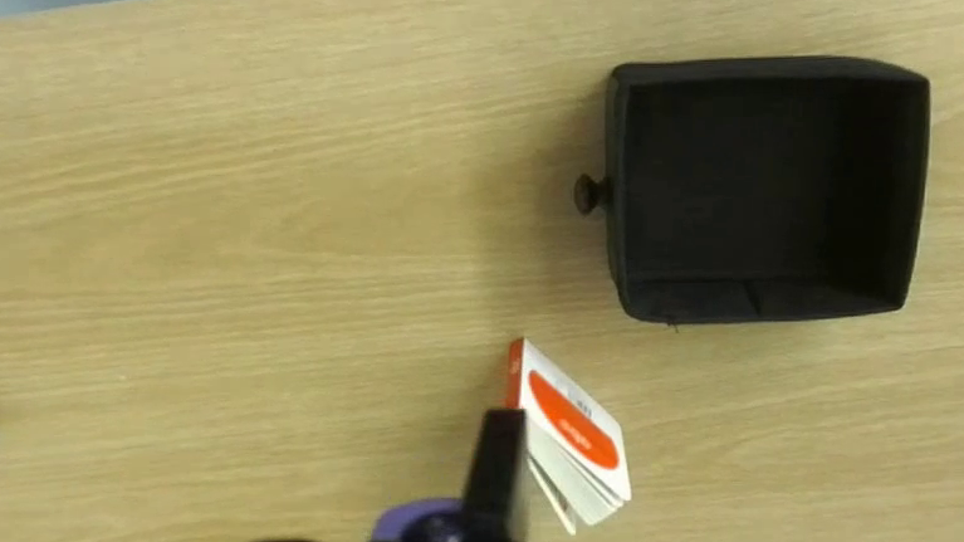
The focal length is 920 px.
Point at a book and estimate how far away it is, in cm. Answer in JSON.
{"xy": [577, 430], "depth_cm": 53.8}
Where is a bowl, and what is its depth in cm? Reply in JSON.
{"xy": [769, 304], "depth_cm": 53.6}
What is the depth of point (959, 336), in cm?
60.9
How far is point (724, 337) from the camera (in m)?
0.601
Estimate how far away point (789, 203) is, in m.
0.564
